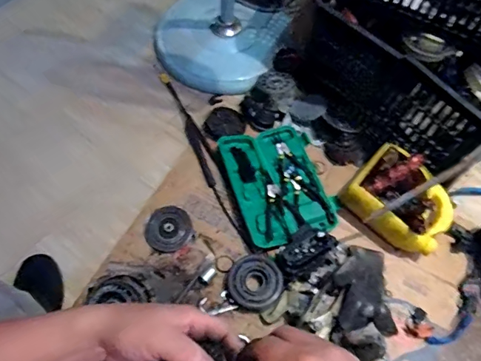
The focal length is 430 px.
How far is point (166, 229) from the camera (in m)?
0.956
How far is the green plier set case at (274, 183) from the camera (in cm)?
100.8
